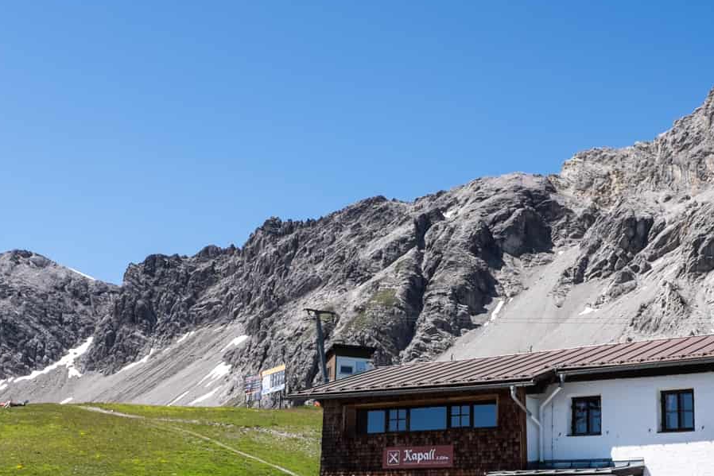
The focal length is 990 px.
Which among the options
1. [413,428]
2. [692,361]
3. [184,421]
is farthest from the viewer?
[184,421]

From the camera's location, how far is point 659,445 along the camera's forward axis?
2975 cm

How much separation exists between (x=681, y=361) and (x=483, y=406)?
23.4 feet

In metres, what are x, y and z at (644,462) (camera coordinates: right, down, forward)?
(8.85, 6.94, 29.88)

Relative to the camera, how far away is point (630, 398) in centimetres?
3077

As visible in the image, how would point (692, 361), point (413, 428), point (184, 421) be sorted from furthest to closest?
point (184, 421) → point (413, 428) → point (692, 361)

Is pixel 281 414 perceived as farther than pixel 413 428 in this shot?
Yes

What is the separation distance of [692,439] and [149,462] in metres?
29.5

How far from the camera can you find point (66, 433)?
54828 mm

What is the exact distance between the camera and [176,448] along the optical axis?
5392 cm

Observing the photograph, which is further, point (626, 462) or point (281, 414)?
point (281, 414)

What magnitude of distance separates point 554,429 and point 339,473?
8.32m

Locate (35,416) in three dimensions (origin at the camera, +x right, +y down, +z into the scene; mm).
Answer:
(-19760, 11084, 61175)

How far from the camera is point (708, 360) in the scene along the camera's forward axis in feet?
94.2

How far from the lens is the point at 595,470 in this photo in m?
29.2

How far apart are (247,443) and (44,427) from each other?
1162cm

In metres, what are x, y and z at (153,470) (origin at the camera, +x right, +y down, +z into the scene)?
(-9.89, 11.37, 48.10)

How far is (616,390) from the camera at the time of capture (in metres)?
31.2

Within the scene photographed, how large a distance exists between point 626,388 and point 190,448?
3010 centimetres

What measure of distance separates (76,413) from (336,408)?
35251 mm

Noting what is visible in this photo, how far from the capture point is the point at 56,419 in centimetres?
6071

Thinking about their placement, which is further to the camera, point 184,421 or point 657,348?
point 184,421

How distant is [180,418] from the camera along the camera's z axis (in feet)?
229
